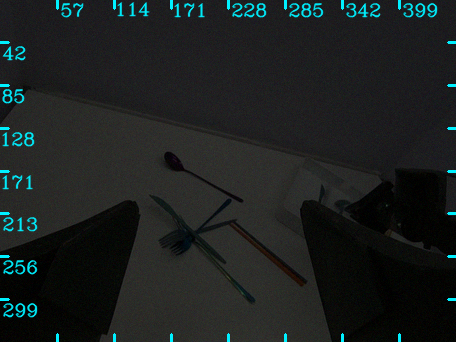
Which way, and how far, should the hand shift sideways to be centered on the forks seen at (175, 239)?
From here, 9.1 cm left.
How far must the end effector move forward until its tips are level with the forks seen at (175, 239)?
Still 14.4 cm.
